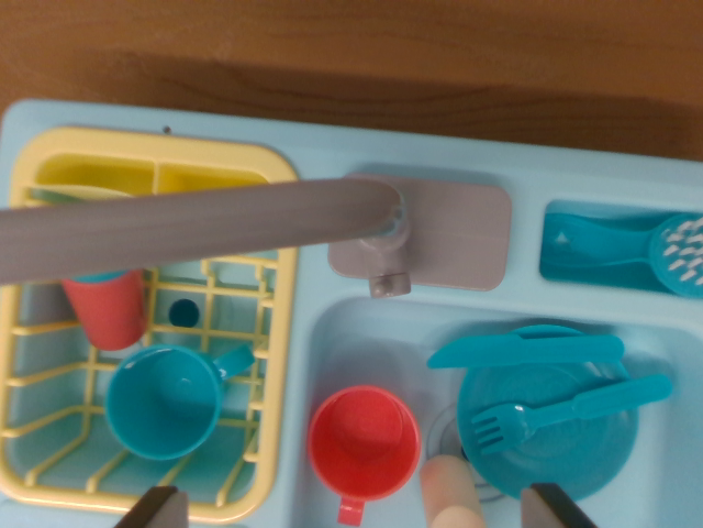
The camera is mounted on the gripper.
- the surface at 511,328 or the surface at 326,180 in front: surface at 326,180
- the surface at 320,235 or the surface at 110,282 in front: surface at 320,235
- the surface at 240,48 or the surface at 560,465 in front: surface at 560,465
